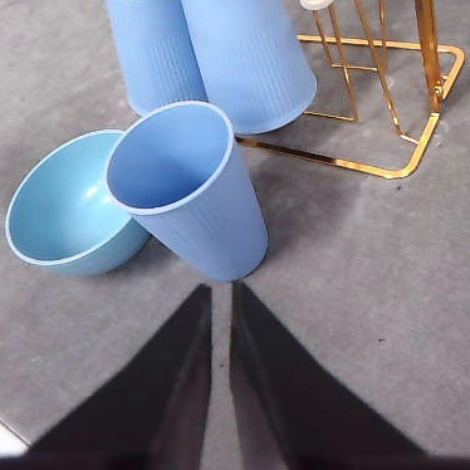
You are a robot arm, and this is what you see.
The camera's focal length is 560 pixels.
need width of the cup seen at (176, 171)
[A] 12.0 centimeters [B] 7.0 centimeters
-> B
Check the length of the cup seen at (176, 171).
[A] 6.3 centimeters [B] 1.8 centimeters [C] 11.9 centimeters [D] 3.3 centimeters
-> C
